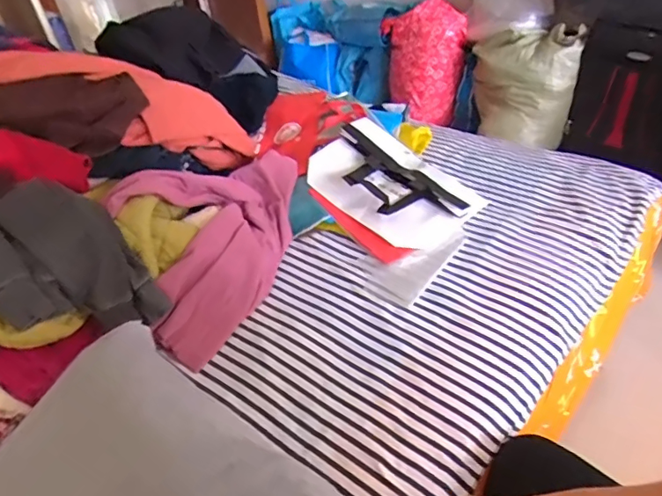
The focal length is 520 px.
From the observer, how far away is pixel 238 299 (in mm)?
877

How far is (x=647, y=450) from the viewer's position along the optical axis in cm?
120.2

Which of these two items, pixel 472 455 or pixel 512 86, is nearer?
pixel 472 455

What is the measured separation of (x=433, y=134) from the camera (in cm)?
120.5

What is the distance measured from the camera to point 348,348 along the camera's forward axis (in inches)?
31.62

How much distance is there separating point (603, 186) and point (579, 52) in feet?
2.542

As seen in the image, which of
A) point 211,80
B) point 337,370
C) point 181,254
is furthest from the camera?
point 211,80

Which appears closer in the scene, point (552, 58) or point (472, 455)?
point (472, 455)

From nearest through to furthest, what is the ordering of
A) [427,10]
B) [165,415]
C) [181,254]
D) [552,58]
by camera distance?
[165,415] → [181,254] → [552,58] → [427,10]

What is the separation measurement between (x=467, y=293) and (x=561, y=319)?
0.153 m

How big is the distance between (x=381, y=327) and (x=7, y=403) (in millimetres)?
539

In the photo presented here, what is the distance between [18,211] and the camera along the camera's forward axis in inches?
30.87

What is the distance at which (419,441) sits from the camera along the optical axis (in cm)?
66.8

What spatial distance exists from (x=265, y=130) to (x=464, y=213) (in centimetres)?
56.9

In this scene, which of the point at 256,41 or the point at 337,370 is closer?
the point at 337,370

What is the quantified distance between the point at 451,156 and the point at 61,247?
0.795m

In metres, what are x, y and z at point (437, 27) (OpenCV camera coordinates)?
(0.381, -0.789, 1.822)

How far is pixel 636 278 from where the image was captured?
0.962 metres

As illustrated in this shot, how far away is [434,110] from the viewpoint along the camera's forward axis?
2028 millimetres

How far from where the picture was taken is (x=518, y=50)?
5.456ft

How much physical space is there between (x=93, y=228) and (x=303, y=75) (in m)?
1.623

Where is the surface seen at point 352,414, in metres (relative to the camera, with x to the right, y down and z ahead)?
(0.031, 0.231, 0.713)

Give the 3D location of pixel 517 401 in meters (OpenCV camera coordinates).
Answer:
(0.262, 0.216, 0.709)
